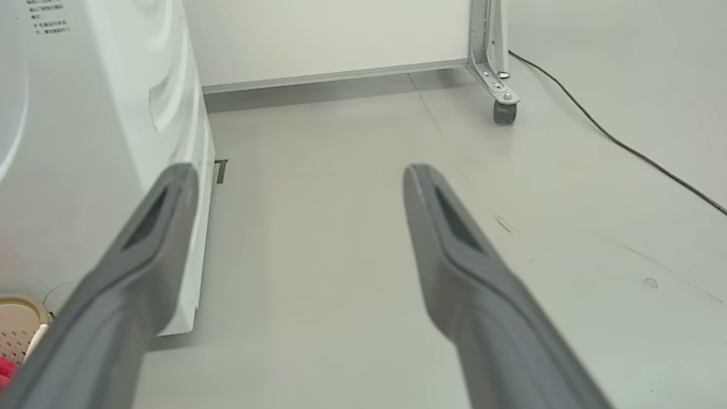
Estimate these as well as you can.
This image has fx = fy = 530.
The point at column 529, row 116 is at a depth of 110.4 cm.
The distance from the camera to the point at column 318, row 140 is 107.7 cm.
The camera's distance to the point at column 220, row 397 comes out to 59.3 cm.
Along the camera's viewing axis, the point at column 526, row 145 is 101.4 cm out.
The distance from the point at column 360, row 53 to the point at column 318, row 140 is 23.1 cm.
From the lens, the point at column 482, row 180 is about 93.0 cm away.
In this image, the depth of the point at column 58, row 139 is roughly 46.0 cm.
